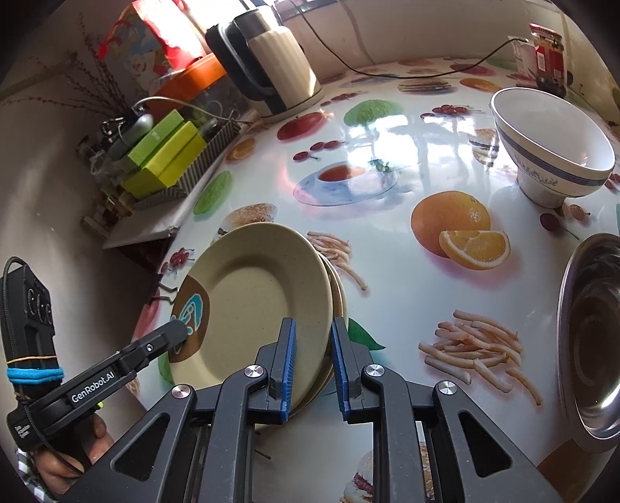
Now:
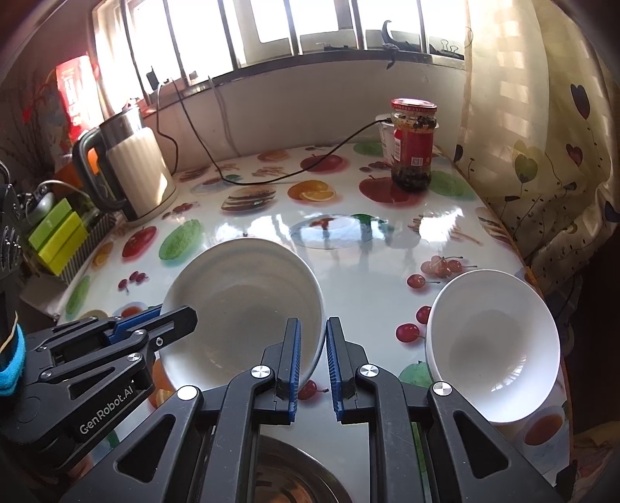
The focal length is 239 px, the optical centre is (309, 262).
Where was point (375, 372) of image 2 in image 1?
on the gripper
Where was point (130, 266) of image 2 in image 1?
[302, 142]
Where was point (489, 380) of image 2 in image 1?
out of view
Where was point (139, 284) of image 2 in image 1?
[333, 149]
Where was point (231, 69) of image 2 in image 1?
out of view
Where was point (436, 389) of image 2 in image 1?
on the gripper
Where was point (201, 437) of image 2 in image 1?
on the gripper
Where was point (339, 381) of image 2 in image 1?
on the gripper
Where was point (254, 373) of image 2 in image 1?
on the gripper
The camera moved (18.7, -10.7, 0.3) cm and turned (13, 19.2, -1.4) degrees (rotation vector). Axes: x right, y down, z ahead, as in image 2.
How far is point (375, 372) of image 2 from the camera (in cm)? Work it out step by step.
Same point in image 1: it moves with the camera, so can't triangulate
Estimated depth ≈ 7.6 cm
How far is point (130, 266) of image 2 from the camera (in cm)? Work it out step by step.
Same point in image 1: (302, 142)
Lens distortion: too large to triangulate
Estimated depth ≈ 31.6 cm
